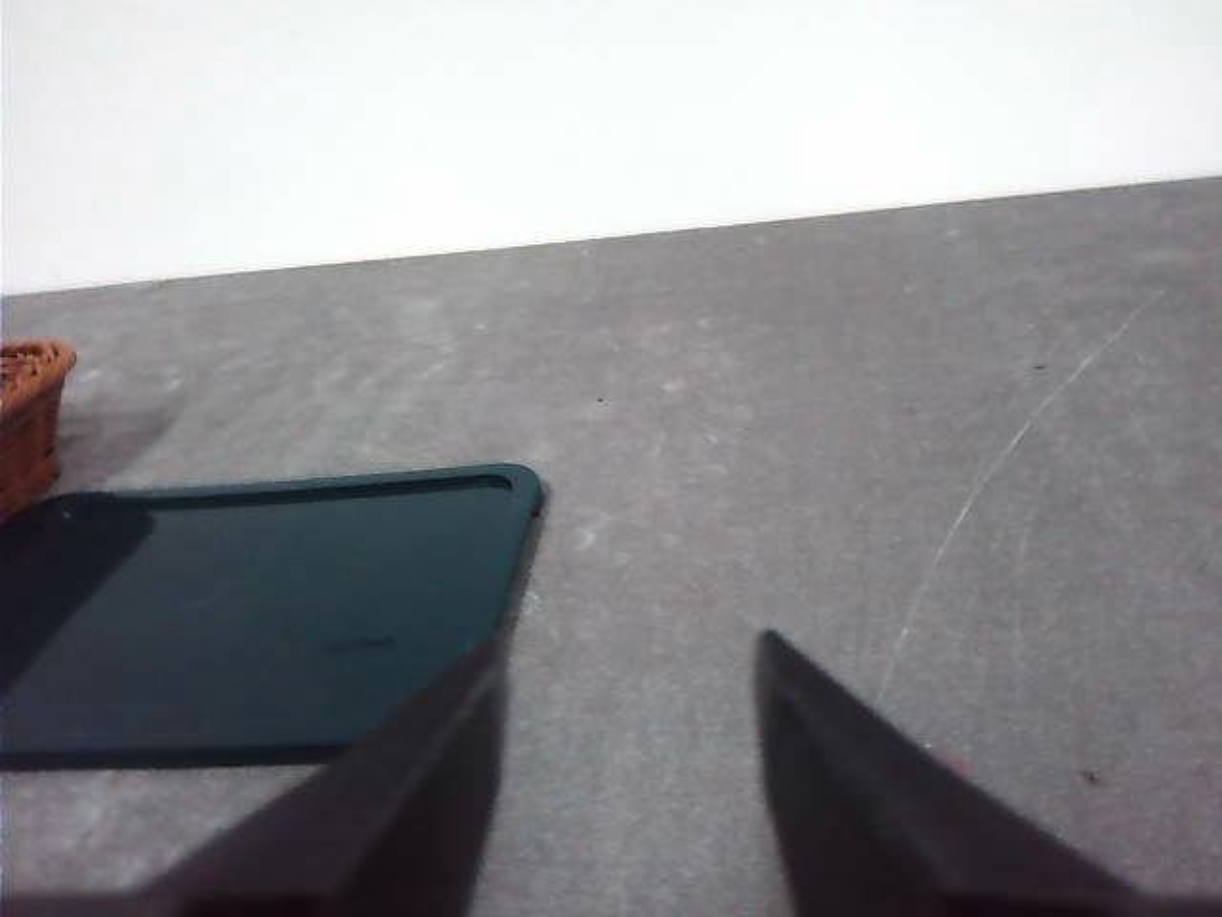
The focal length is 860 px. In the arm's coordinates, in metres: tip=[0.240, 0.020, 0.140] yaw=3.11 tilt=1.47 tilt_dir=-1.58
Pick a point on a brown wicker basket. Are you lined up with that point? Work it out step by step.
Brown wicker basket: pixel (35, 367)
Spot straight below the gripper: below the image
Offset right in the image ≈ -0.308 m
Offset up in the image ≈ 0.311 m
Image right, in the arm's axes = (cos(yaw), sin(yaw)) = (cos(3.11), sin(3.11)) = (-1.000, 0.032)
Image up, in the arm's axes = (-sin(yaw), cos(yaw)) = (-0.032, -1.000)
Move = offset right × image right + offset up × image up = -0.308 × (-1.000, 0.032) + 0.311 × (-0.032, -1.000) = (0.298, -0.321) m
Goal = tip + move = (0.240, 0.020) + (0.298, -0.321) = (0.538, -0.301) m
Length of the move = √(0.298² + (-0.321)²) = 0.438 m
Lined up (within 0.02 m)? 0.438 ≥ 0.02, so no
